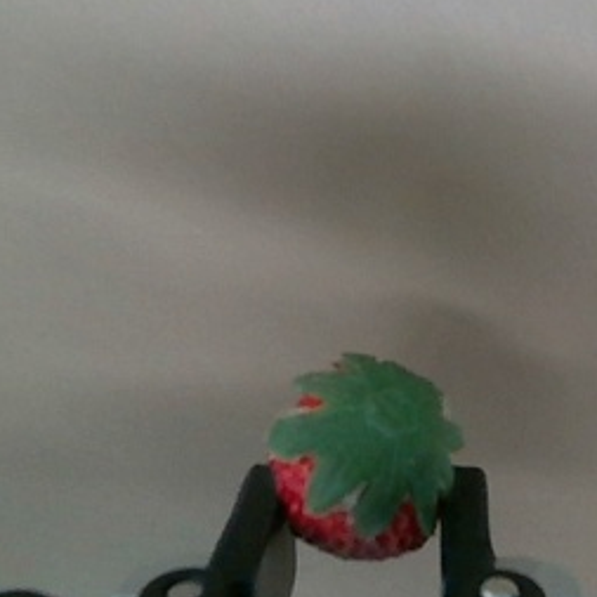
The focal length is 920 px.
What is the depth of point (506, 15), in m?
0.21
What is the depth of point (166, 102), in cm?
21.3
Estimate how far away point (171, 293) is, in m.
0.23
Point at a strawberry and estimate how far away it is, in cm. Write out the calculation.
Pixel: (362, 470)
Endpoints: (322, 549), (399, 366)
Apparent size = sqrt((399 - 322)**2 + (549 - 366)**2) = 199 px
Real size ~ 3.3 cm
Distance from the camera = focal length * real size / apparent size = 920 * 3.3 / 199 = 15.3 cm
